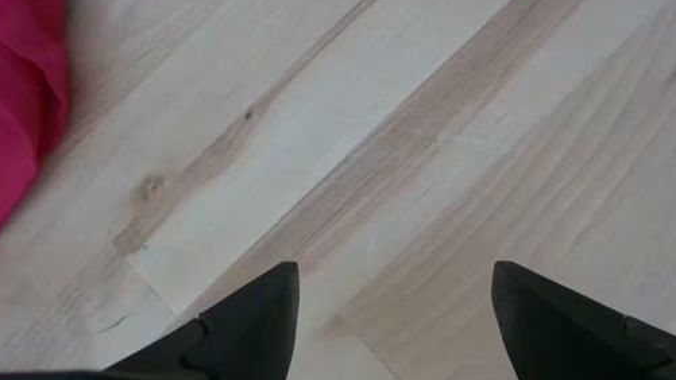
whats closer to the camera pixel x=167, y=14 or pixel x=632, y=65
Pixel x=632, y=65

What is the distance between the camera and pixel x=311, y=322?
Roughly 18.9 cm

Can you see whether pixel x=258, y=365 or pixel x=136, y=328 is farther from the camera?
Pixel x=136, y=328

Tell me how far into the scene pixel x=47, y=205 sits, measured from the camera.
Roughly 21.4 cm

What depth would a depth sensor at the camera report for pixel x=267, y=267?
Roughly 19.5 cm

how far pixel x=258, y=365 from pixel x=267, y=267
Roughly 12.0 cm

Tell me the distance between pixel x=136, y=328 and pixel x=311, y=322.
Roughly 8.1 cm

